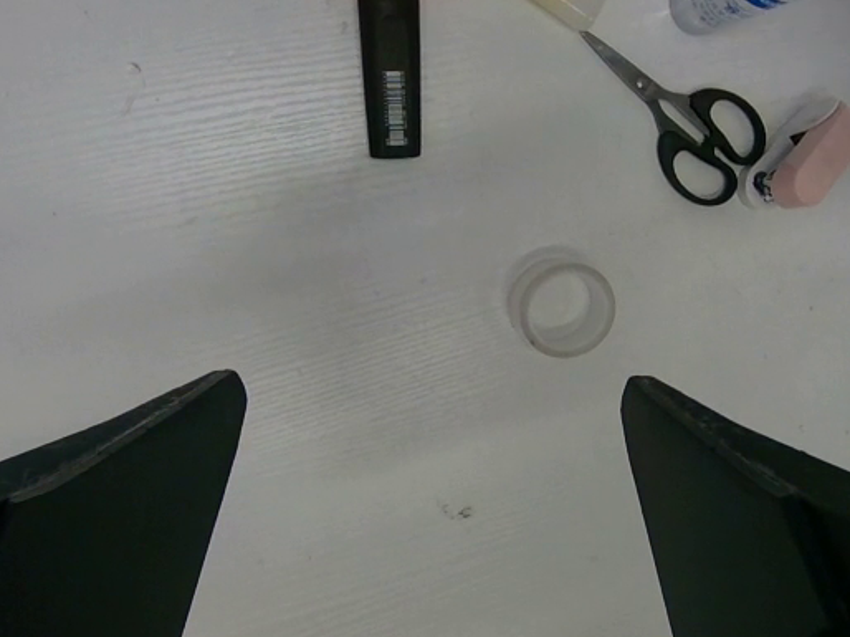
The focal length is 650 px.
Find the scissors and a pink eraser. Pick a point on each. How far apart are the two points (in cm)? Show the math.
Scissors: pixel (697, 106), depth ≈ 33.1 cm
Pink eraser: pixel (829, 148), depth ≈ 31.9 cm
Gap across the image ≈ 6.6 cm
Depth gap = 33.1 − 31.9 = 1.2 cm
Total distance = √(gap across the image² + depth gap²) = √(6.6² + 1.2²) = 6.7 cm
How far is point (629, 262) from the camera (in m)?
0.345
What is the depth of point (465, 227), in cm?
32.1
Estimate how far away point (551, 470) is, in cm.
35.9
